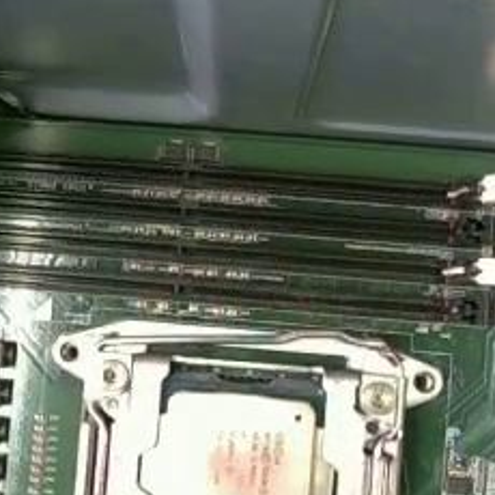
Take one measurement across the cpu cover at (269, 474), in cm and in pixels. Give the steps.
Actual size ≈ 8.3 cm
Opposite edges: (77, 461), (399, 483)
Apparent size = √((399 - 77)² + (483 - 461)²) = 323 px
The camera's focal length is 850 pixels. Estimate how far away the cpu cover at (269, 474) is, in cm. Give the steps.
Distance = focal length × actual size / apparent size = 850 × 8.3 / 323 = 21.8 cm
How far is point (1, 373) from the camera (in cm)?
22.9
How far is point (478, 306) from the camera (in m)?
0.21
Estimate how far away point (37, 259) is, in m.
0.23
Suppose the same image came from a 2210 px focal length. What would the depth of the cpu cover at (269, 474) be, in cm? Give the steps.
Distance = focal length × actual size / apparent size = 2210 × 8.3 / 323 = 56.8 cm
